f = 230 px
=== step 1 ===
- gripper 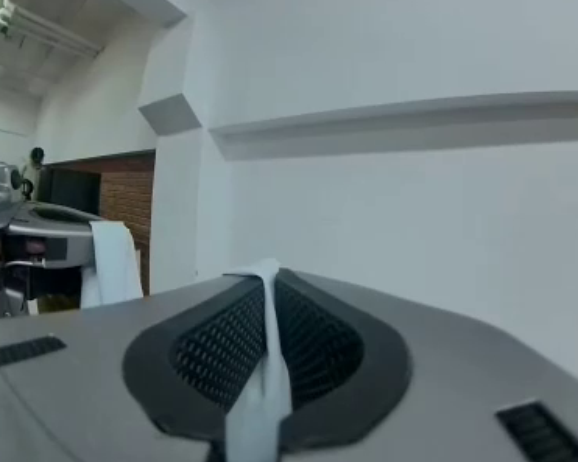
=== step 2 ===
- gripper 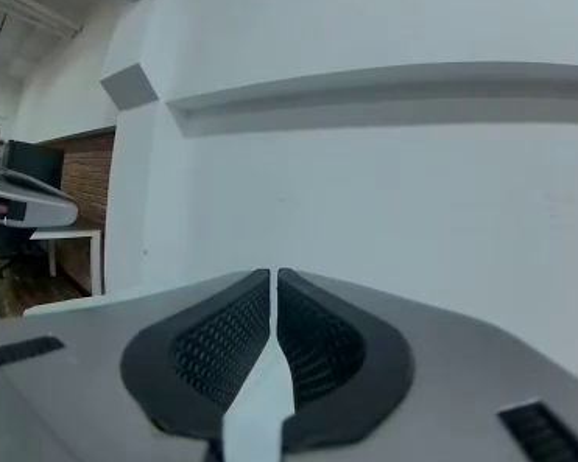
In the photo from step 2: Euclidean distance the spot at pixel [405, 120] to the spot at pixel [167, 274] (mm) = 1296
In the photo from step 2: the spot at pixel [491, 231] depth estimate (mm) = 676
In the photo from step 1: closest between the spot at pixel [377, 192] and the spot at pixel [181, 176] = spot at pixel [377, 192]
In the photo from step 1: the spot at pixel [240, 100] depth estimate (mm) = 930
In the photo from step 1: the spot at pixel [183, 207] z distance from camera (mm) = 1127
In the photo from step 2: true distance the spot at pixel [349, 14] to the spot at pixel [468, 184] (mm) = 745
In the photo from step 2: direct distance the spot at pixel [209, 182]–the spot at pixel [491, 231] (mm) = 1157
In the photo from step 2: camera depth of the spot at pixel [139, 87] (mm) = 937
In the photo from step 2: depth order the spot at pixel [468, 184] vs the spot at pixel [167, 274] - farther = spot at pixel [167, 274]
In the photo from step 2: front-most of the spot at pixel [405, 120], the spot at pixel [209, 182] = spot at pixel [405, 120]
